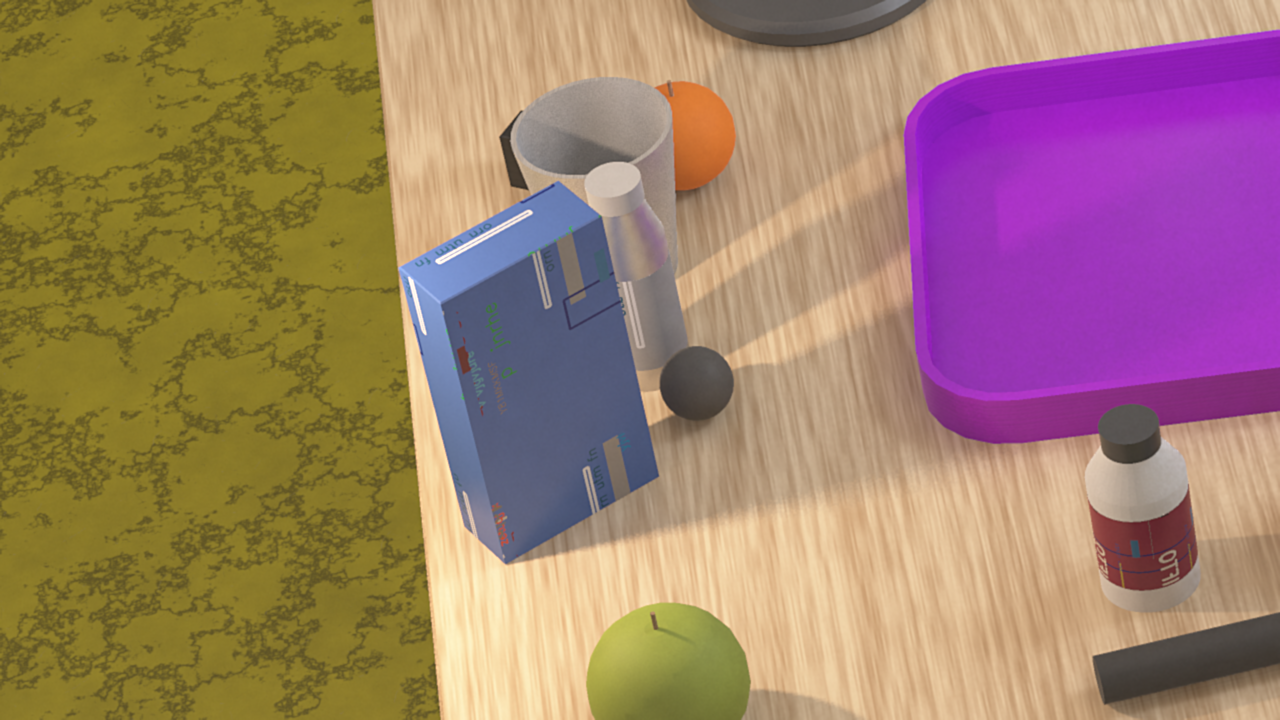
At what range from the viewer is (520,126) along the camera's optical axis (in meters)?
2.920

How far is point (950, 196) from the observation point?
296.5cm

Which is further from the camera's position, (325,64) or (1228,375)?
(325,64)

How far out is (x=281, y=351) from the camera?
413.4 centimetres

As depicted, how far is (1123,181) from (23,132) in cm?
165.6

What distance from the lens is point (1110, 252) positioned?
2904mm

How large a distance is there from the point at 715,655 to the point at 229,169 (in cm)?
176.7

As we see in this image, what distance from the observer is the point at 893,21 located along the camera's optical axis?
10.148 ft

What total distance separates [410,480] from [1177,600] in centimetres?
137.7

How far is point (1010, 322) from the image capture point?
9.427 feet

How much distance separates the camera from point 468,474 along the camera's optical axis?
109.28 inches

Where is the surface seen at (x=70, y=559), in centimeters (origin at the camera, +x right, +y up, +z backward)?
(-42.4, -14.8, -398.7)

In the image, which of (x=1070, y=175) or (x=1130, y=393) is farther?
(x=1070, y=175)

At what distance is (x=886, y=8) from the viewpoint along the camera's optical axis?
3088 millimetres

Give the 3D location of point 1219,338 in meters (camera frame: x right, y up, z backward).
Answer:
(0.306, 0.011, -2.834)

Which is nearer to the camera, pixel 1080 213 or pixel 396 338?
pixel 1080 213

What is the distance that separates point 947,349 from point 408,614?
42.59 inches
